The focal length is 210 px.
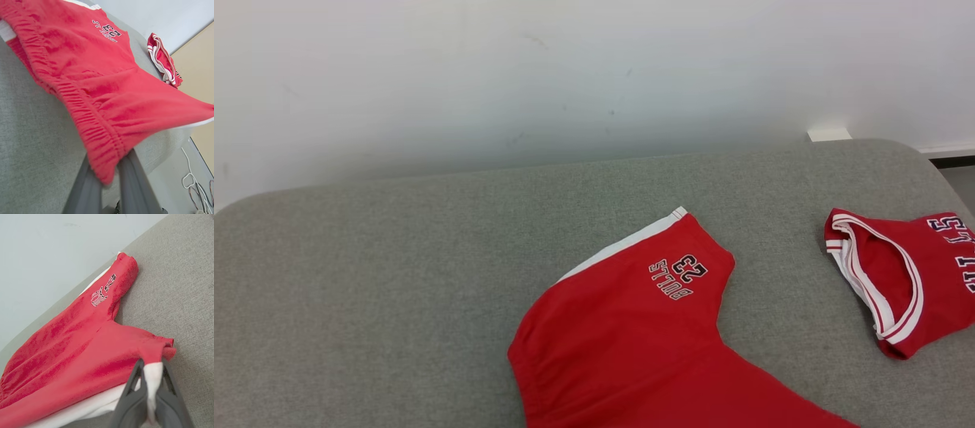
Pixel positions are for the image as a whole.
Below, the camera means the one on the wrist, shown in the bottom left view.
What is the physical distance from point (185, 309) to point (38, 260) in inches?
28.30

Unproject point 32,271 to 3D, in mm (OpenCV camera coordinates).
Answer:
(-270, -185, 864)

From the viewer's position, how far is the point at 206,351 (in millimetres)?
178

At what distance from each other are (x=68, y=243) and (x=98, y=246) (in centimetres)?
10.1

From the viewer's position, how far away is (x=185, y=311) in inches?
8.58

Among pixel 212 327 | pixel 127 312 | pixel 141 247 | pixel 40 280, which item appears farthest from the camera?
pixel 40 280

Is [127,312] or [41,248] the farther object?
[41,248]

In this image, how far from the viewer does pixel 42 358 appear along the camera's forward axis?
328mm

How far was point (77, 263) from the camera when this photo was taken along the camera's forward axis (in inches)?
32.31

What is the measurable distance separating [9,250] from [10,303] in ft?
0.853

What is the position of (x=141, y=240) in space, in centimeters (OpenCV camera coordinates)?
(6.8, -15.7, 40.9)

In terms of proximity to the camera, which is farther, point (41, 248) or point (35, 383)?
point (41, 248)

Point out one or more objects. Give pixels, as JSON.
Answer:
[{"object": "shorts", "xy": [72, 352]}]

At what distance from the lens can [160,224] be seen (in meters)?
0.403

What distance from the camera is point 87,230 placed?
2.388 ft

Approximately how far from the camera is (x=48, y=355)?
0.324 meters

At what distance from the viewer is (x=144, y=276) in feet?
1.021

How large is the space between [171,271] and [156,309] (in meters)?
0.063
